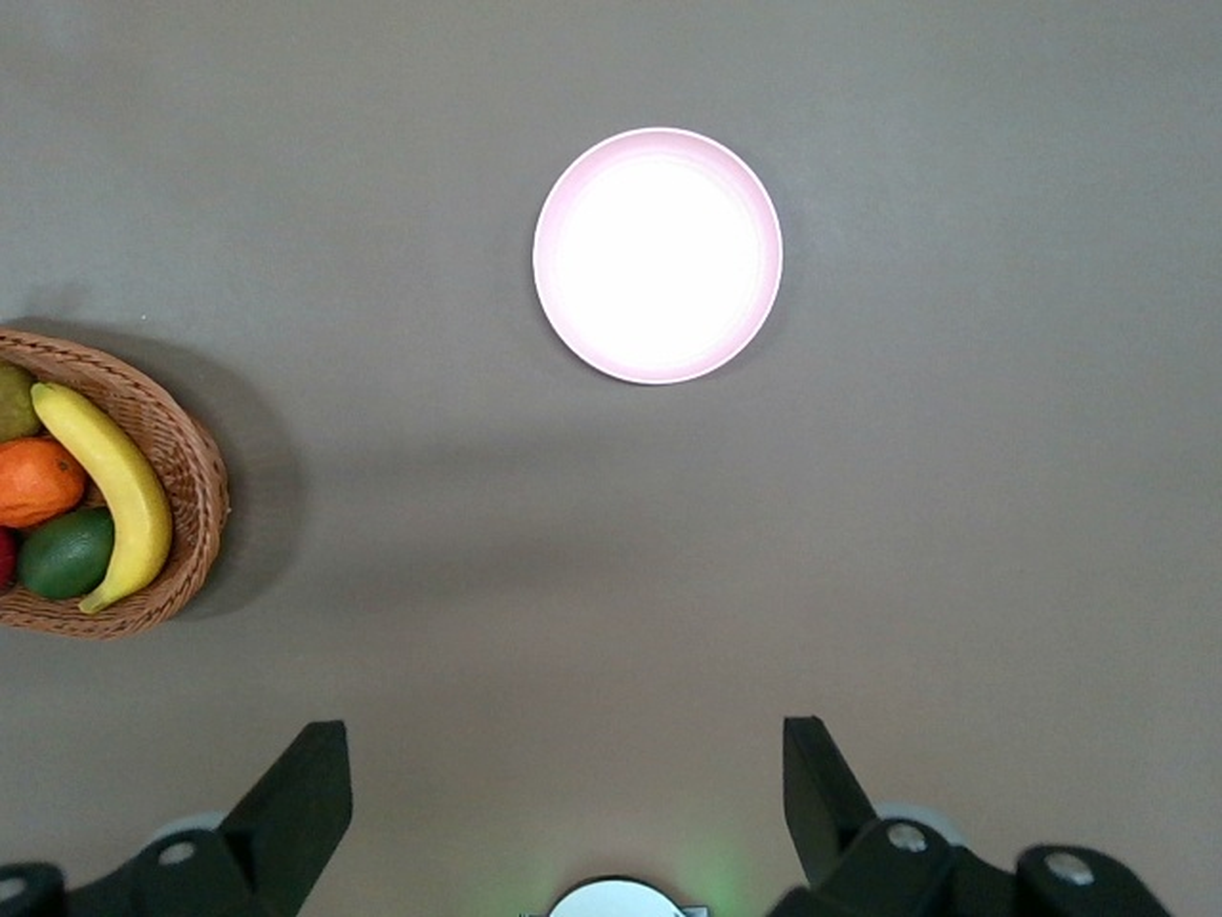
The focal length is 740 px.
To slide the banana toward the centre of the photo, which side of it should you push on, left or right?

Left

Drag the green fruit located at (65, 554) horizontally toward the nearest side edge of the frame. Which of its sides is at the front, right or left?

Left

